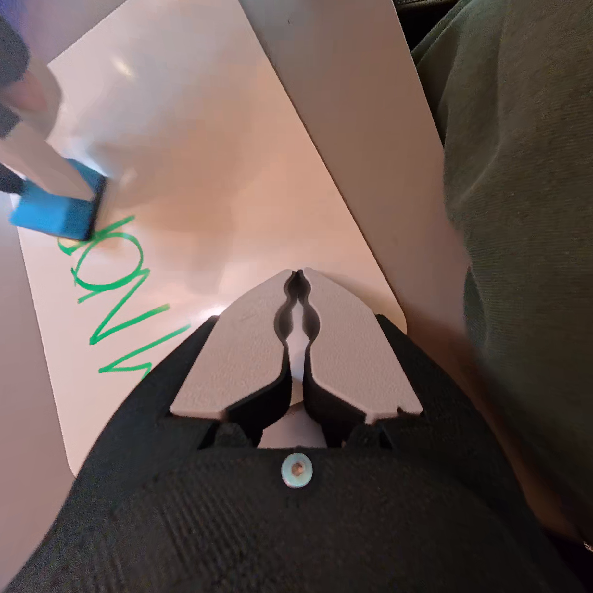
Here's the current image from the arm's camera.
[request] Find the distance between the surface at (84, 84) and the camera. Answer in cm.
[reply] Roughly 20.6 cm from the viewpoint.
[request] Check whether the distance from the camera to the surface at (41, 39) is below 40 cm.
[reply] yes
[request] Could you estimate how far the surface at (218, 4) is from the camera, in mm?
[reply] Maybe 180 mm.
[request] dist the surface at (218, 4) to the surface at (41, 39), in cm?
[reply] About 17.2 cm, straight-line.
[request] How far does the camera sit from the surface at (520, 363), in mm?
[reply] Estimated at 93 mm.
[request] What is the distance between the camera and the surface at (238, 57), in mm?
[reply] 172 mm from the camera.
